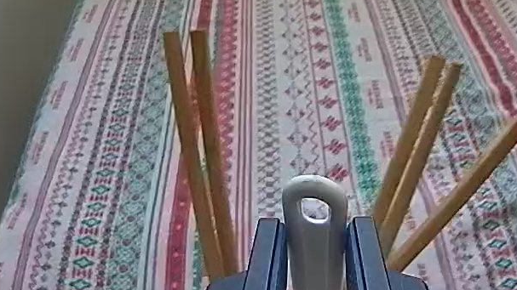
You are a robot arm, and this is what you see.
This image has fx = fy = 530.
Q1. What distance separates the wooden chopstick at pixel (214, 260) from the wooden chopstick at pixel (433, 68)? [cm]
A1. 12.8

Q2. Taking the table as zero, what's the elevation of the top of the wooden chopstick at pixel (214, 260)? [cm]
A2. 20.3

